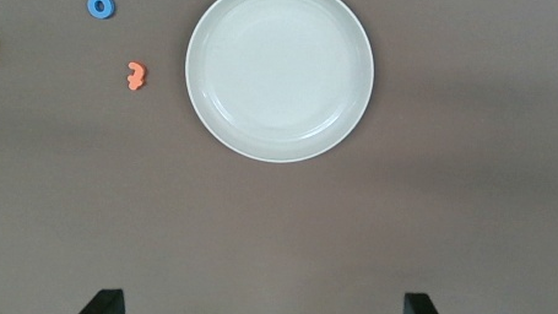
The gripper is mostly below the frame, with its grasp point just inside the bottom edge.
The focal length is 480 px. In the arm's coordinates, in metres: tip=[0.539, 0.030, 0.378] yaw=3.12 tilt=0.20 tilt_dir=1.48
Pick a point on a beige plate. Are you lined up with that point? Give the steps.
Beige plate: pixel (280, 70)
Going straight down, the gripper lands at: (291, 77)
Offset right in the picture ≈ -0.012 m
Offset up in the picture ≈ 0.008 m
Picture right, in the arm's axes = (cos(yaw), sin(yaw)) = (cos(3.12), sin(3.12)) = (-1.000, 0.022)
Picture up, in the arm's axes = (-sin(yaw), cos(yaw)) = (-0.022, -1.000)
Move = offset right × picture right + offset up × picture up = -0.012 × (-1.000, 0.022) + 0.008 × (-0.022, -1.000) = (0.012, -0.008) m
New position = tip + move = (0.539, 0.030) + (0.012, -0.008) = (0.551, 0.022) m
Length of the move = √(0.012² + (-0.008)²) = 0.014 m
Lined up (within 0.02 m)? 0.014 < 0.02, so yes
